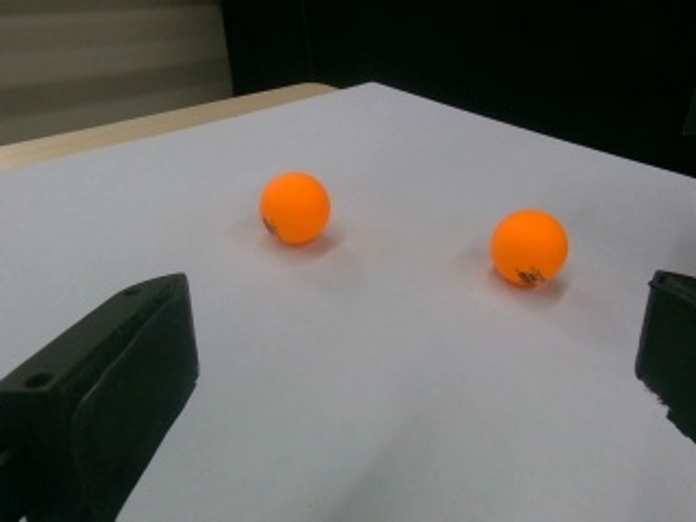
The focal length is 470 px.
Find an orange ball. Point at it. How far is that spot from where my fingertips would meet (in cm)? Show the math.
Where the fingertips would meet: pixel (408, 292), depth ≈ 11.4 cm
Orange ball: pixel (294, 205), depth ≈ 25.3 cm
Ahead = object depth - fingertip depth = 25.3 - 11.4 = 13.9 cm
Right of the fingertips ≈ -4.9 cm
Down from the fingertips ≈ -3.7 cm
Straight-line distance = √(ahead² + right² + down²) = √(13.9² + (-4.9)² + (-3.7)²) = 15.2 cm
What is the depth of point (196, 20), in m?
1.526
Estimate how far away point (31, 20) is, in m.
1.207
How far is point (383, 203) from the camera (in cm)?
32.6
